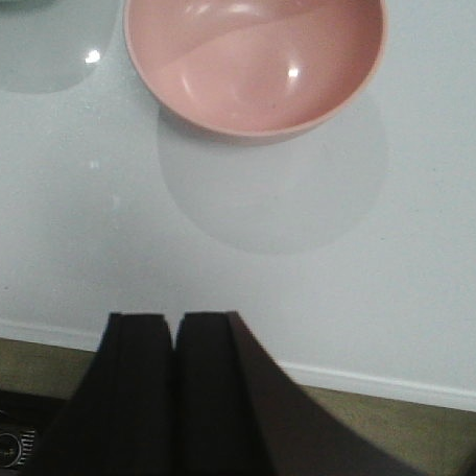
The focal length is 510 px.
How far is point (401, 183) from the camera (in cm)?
30.1
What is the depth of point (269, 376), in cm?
8.5
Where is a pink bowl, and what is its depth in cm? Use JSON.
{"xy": [247, 53], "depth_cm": 31.3}
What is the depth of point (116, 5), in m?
0.34
